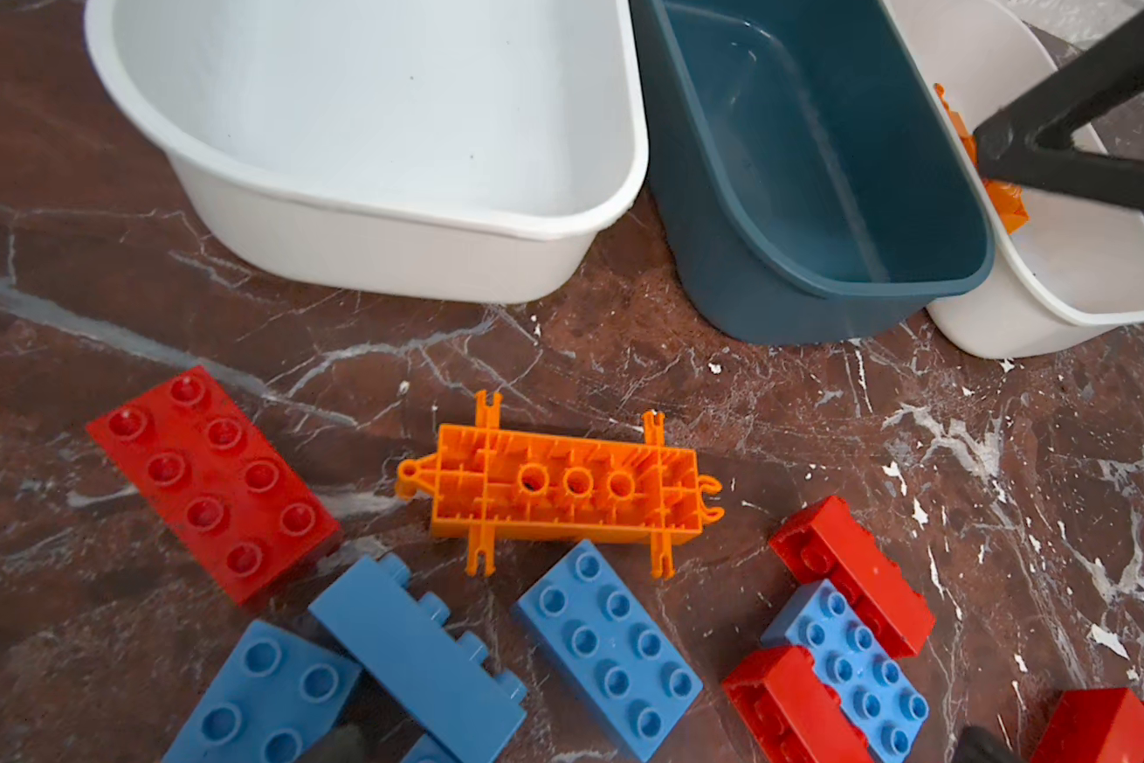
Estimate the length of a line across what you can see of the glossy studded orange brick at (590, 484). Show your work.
Real span: about 12.1 cm
Opposite edges: (397, 481), (720, 487)
Span in pixels = sqrt((720 - 397)^2 + (487 - 481)^2) = 323 px
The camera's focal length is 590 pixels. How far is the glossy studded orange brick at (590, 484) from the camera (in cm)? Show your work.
Depth = focal length * real span / span in pixels = 590 * 12.1 / 323 = 22.1 cm
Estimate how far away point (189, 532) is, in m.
0.16
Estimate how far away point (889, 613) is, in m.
0.23
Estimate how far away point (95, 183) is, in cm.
20.4
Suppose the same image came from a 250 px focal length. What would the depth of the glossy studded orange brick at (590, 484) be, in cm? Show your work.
Depth = focal length * real span / span in pixels = 250 * 12.1 / 323 = 9.4 cm
